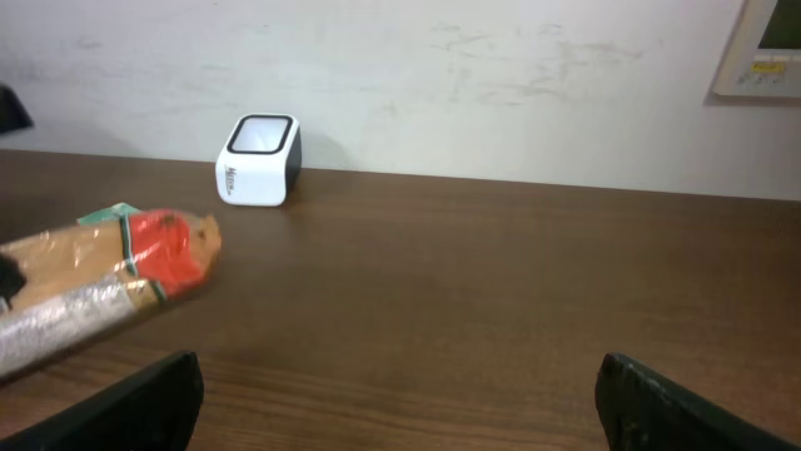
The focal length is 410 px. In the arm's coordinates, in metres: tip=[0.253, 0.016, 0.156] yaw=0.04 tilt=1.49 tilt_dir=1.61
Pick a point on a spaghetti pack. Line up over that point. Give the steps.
Spaghetti pack: at (113, 271)
Going straight down, the gripper lands: below the image
Error right in the image: about -0.211 m
Error up in the image: about 0.175 m
Image right, in the arm's axes = (cos(yaw), sin(yaw)) = (cos(0.04), sin(0.04)) = (0.999, 0.040)
Image up, in the arm's axes = (-sin(yaw), cos(yaw)) = (-0.040, 0.999)
Move = error right * image right + error up * image up = -0.211 * (0.999, 0.040) + 0.175 * (-0.040, 0.999) = (-0.218, 0.166) m
Target = tip + move = (0.253, 0.016) + (-0.218, 0.166) = (0.035, 0.182) m
Length of the move = sqrt((-0.218)^2 + 0.166^2) = 0.274 m
Lined up to begin with (within 0.02 m)? 0.274 >= 0.02, so no
